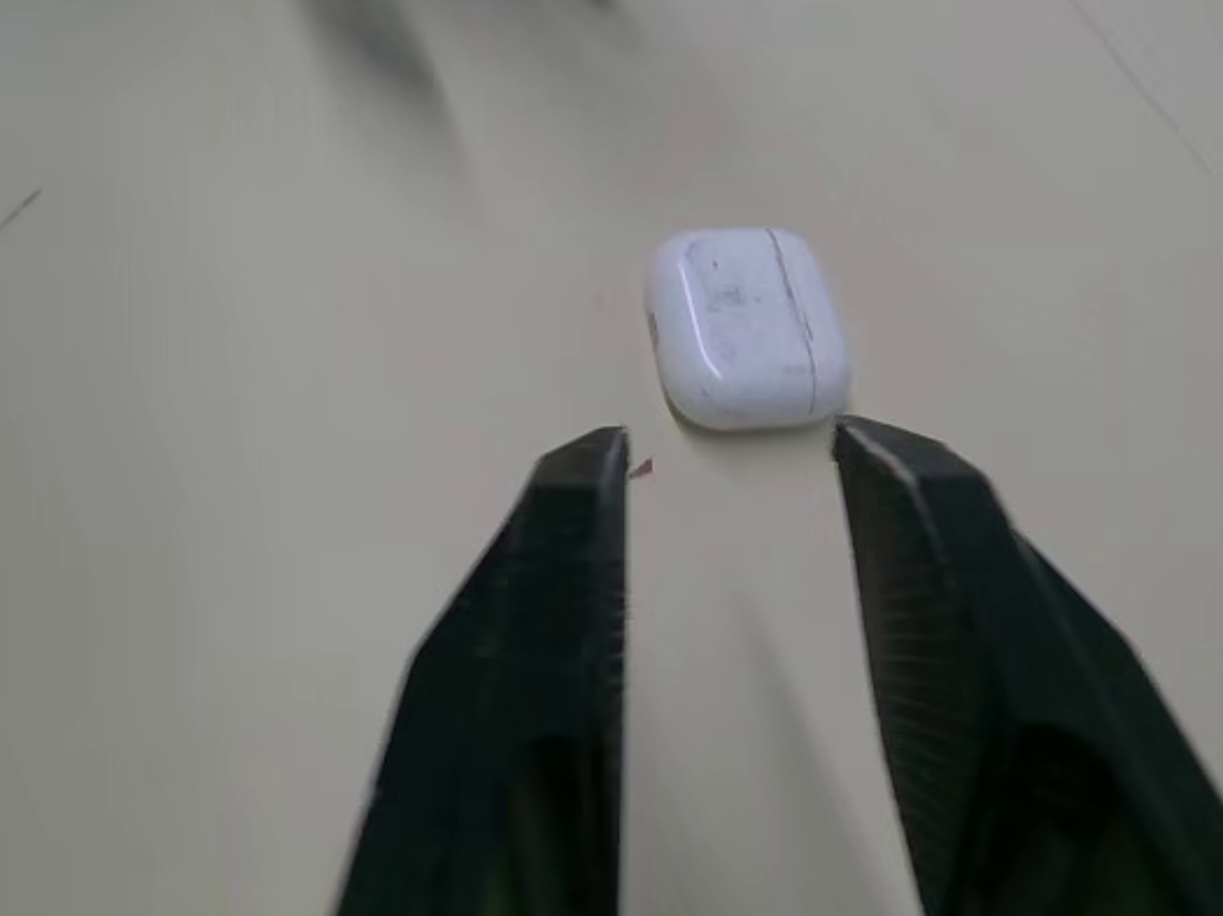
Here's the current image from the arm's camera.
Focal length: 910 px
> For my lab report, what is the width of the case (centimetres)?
roughly 4 centimeters
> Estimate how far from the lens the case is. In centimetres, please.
roughly 20 centimeters
